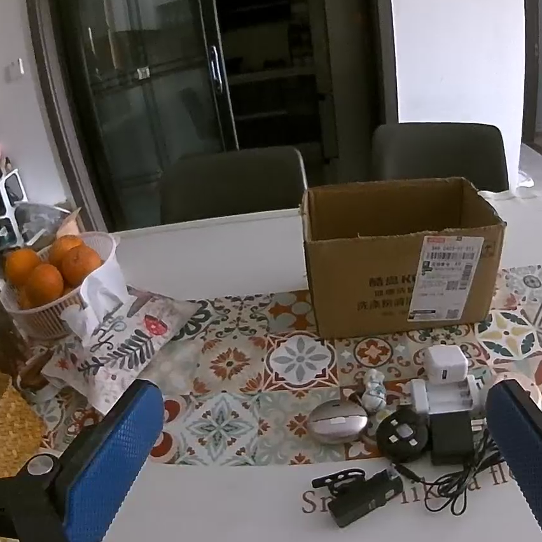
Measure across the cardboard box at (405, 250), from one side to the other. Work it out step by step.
Physical size ≈ 20.7 cm
Edges: (400, 181), (412, 329)
Apparent size = √((412 - 400)² + (329 - 181)²) = 148 px
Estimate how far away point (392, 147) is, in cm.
98.6
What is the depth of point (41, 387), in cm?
43.0
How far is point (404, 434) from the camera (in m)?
0.357
